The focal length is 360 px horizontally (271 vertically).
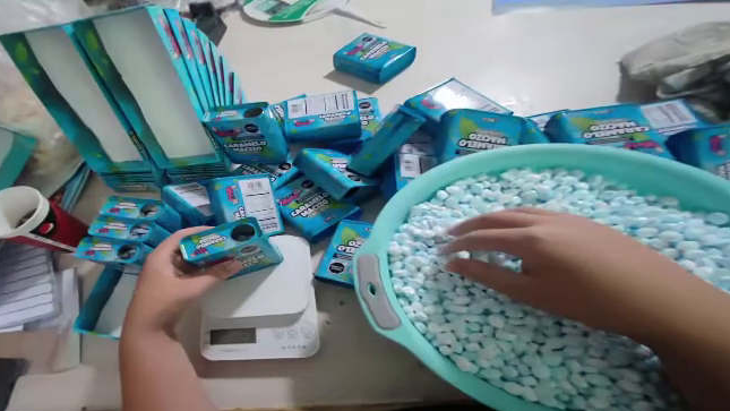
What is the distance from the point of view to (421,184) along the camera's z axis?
384 mm

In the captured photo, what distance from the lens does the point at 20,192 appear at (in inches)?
13.81

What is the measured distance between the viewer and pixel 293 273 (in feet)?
1.292

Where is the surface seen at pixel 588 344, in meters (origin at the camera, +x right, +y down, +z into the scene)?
(0.148, 0.127, 0.278)

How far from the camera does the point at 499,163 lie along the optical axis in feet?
1.342

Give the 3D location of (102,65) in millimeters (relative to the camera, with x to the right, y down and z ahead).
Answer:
(-283, -203, 361)

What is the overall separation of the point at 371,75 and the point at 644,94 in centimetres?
34.2

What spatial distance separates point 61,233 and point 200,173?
0.209 metres

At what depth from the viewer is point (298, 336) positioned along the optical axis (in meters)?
0.357

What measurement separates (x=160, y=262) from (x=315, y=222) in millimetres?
189

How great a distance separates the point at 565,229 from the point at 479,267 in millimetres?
60

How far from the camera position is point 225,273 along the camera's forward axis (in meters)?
0.314

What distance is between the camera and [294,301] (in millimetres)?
375

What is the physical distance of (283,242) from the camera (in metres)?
0.412

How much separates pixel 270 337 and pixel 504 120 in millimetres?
392

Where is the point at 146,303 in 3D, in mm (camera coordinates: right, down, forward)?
(-194, 115, 275)

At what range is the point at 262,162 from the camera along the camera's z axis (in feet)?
1.566
